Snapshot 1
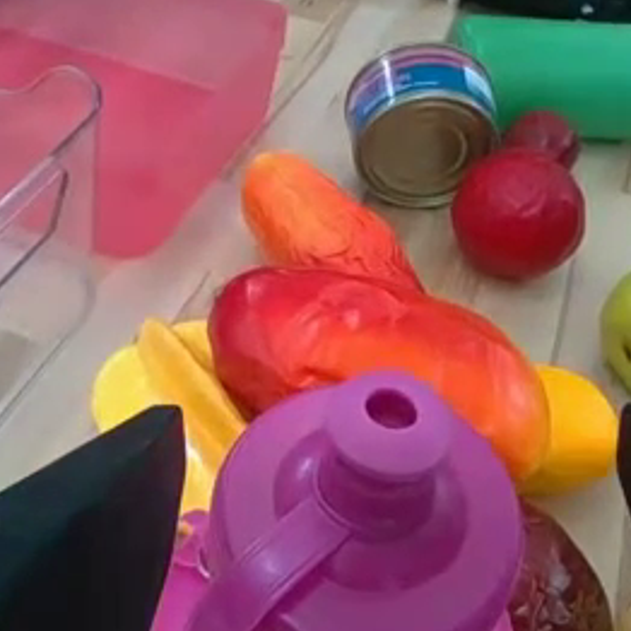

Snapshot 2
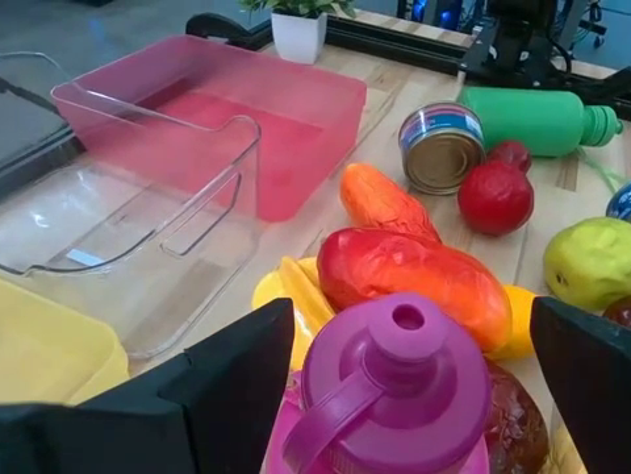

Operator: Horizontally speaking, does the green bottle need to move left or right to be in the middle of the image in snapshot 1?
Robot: Left.
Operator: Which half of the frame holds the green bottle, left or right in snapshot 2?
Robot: Right.
